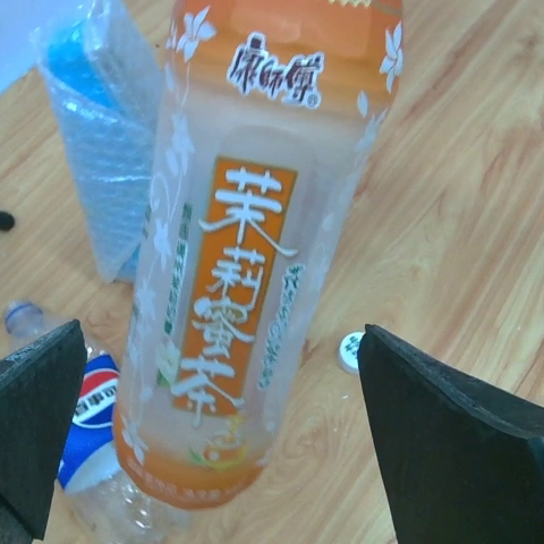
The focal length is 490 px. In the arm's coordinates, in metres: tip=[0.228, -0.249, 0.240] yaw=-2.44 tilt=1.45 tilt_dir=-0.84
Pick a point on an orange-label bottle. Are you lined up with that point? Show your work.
Orange-label bottle: at (282, 67)
Where the gripper would land if lowered straight down: (221, 334)
Gap right in the picture ≈ 0.027 m
Gap up in the picture ≈ 0.035 m
Picture right, in the arm's axes = (cos(yaw), sin(yaw)) = (cos(-2.44), sin(-2.44)) = (-0.764, -0.645)
Picture up, in the arm's axes = (-sin(yaw), cos(yaw)) = (0.645, -0.764)
Move = gap right * picture right + gap up * picture up = 0.027 * (-0.764, -0.645) + 0.035 * (0.645, -0.764) = (0.002, -0.044) m
Goal = tip + move = (0.228, -0.249) + (0.002, -0.044) = (0.230, -0.293) m
Distance to move = sqrt(0.002^2 + (-0.044)^2) = 0.044 m
Lined up (within 0.02 m)? 0.044 >= 0.02, so no
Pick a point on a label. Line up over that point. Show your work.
Label: at (85, 467)
Where the gripper would land if lowered straight down: (221, 334)
Gap right in the picture ≈ -0.128 m
Gap up in the picture ≈ -0.003 m
Picture right, in the arm's axes = (cos(yaw), sin(yaw)) = (cos(-2.44), sin(-2.44)) = (-0.764, -0.645)
Picture up, in the arm's axes = (-sin(yaw), cos(yaw)) = (0.645, -0.764)
Move = gap right * picture right + gap up * picture up = -0.128 * (-0.764, -0.645) + (-0.003) * (0.645, -0.764) = (0.096, 0.085) m
Goal = tip + move = (0.228, -0.249) + (0.096, 0.085) = (0.324, -0.164) m
Distance to move = sqrt(0.096^2 + 0.085^2) = 0.128 m
Lined up to begin with (within 0.02 m)? 0.128 >= 0.02, so no
